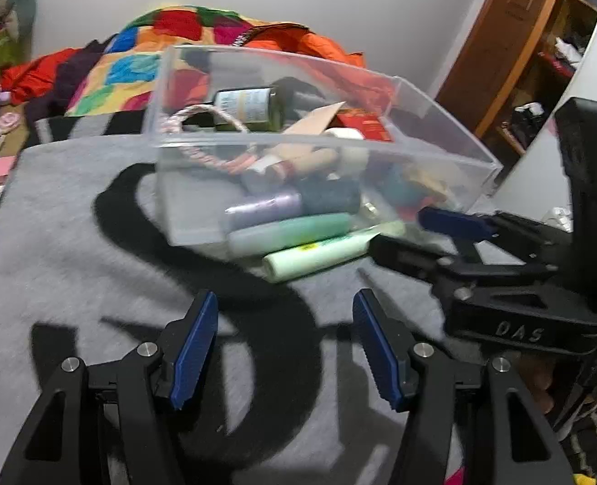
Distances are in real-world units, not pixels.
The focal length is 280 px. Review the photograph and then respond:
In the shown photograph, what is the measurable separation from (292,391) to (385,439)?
0.052 meters

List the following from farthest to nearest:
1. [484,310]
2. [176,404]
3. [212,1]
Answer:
1. [212,1]
2. [484,310]
3. [176,404]

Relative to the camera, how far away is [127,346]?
0.335ft

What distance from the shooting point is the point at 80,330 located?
3.80 inches

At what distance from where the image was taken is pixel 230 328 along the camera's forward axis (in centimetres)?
12.4

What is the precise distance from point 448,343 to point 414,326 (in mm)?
28

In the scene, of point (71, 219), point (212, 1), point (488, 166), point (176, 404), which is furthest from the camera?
point (212, 1)

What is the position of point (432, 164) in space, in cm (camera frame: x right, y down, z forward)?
(8.3, -4.7, 15.4)

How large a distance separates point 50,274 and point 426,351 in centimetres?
17.4

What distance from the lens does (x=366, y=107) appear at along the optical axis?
284 millimetres

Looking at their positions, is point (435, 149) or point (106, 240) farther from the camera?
point (435, 149)

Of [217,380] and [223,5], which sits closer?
[217,380]

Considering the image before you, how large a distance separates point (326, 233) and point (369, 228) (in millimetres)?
49

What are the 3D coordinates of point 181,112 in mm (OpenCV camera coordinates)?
(-86, -95, 178)

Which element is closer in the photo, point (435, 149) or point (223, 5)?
point (435, 149)

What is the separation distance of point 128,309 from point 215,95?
16.8cm

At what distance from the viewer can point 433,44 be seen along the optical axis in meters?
1.637

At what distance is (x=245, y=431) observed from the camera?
0.095 m

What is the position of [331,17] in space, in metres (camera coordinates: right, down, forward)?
(0.231, -1.424, 1.348)

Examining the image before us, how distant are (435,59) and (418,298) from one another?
247.9 cm

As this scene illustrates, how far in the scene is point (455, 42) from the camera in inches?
63.69

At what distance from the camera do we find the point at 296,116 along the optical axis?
0.269m

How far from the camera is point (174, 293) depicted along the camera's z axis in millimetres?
125
